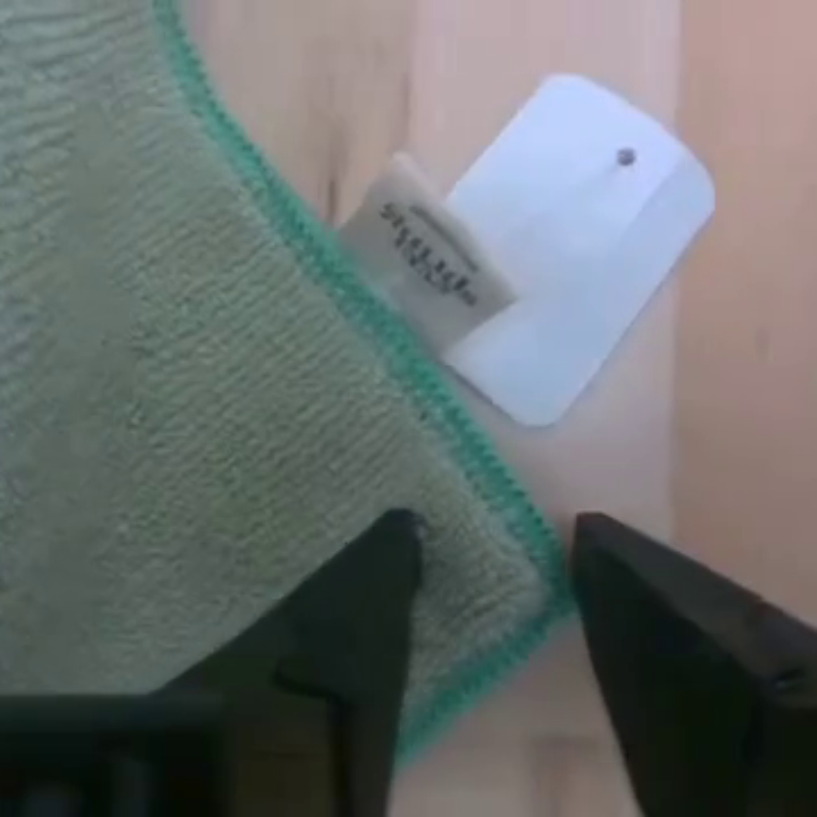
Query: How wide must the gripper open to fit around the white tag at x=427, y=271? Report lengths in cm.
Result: about 1.5 centimeters
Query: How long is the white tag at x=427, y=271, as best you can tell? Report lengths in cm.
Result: about 2.4 centimeters
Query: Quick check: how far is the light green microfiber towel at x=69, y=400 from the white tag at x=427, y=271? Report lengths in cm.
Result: about 5.2 centimeters
